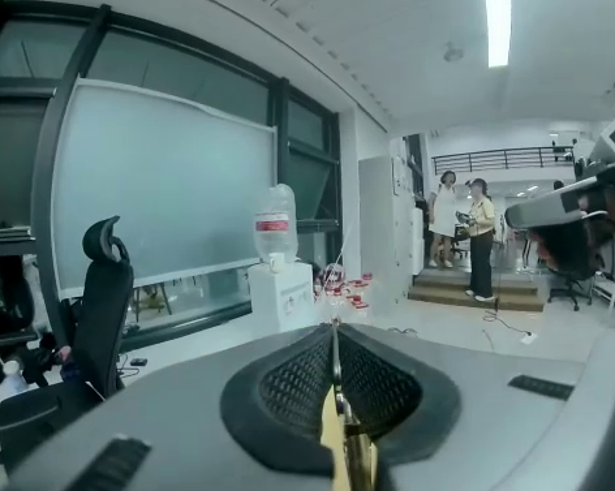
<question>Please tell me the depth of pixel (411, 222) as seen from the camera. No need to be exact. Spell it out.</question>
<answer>two hundred forty centimetres</answer>
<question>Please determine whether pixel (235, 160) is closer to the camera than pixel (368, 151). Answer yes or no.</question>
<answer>yes</answer>
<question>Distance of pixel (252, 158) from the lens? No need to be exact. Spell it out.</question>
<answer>one hundred fifty-five centimetres</answer>
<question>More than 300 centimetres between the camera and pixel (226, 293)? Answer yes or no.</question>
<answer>no</answer>
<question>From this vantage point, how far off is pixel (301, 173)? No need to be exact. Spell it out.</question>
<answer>two hundred two centimetres</answer>
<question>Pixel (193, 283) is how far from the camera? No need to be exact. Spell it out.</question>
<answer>one hundred thirty-seven centimetres</answer>
